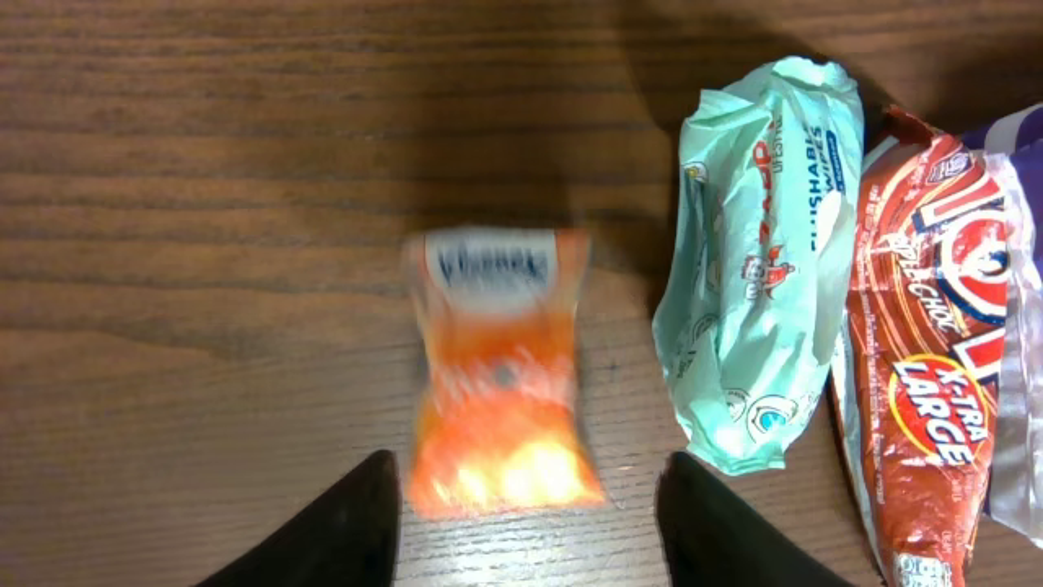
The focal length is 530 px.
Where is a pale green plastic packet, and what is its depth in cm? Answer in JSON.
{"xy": [752, 308], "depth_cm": 13.5}
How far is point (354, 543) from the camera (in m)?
0.076
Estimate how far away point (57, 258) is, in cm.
16.1
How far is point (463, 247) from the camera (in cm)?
13.7
